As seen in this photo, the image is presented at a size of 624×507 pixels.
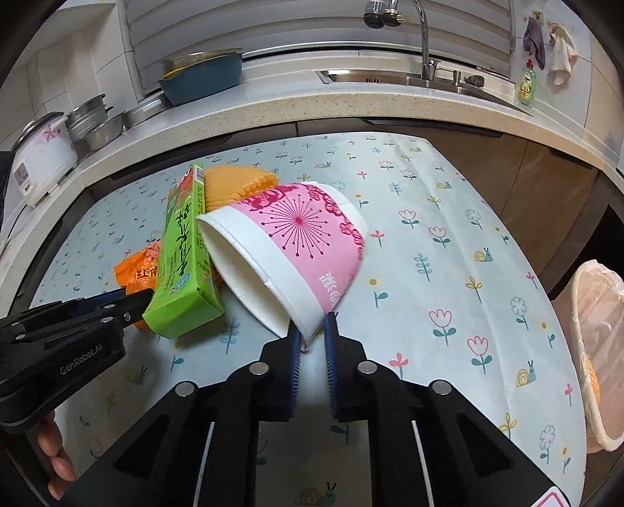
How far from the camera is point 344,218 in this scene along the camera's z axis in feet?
0.463

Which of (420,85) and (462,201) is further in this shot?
(420,85)

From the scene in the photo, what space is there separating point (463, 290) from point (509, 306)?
0.040 metres

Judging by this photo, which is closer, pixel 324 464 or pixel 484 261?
pixel 324 464

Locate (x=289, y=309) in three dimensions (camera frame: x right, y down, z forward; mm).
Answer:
(-10, 21, 105)

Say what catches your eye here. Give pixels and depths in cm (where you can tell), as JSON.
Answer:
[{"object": "sink", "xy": [390, 78], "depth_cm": 62.8}, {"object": "pink paper cup", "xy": [304, 234], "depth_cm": 12.2}, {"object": "rice cooker", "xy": [43, 156]}, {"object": "blue basin", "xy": [203, 78], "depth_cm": 47.2}, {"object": "white liner", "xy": [597, 351]}]

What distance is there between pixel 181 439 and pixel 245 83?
856mm

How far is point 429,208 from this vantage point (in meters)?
0.197

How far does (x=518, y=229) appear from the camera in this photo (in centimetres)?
52.8

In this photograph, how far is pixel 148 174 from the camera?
1.187 feet

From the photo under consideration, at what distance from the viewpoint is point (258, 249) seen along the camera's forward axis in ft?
0.343

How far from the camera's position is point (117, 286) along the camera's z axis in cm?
17.8

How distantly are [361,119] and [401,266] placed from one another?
11.27 inches

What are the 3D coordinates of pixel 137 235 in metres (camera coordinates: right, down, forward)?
(-0.206, -0.031, 0.227)

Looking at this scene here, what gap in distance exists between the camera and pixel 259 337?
0.446 feet

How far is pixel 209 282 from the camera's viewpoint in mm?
112

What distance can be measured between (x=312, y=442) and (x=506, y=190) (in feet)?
2.077

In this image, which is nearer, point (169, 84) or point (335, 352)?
point (335, 352)
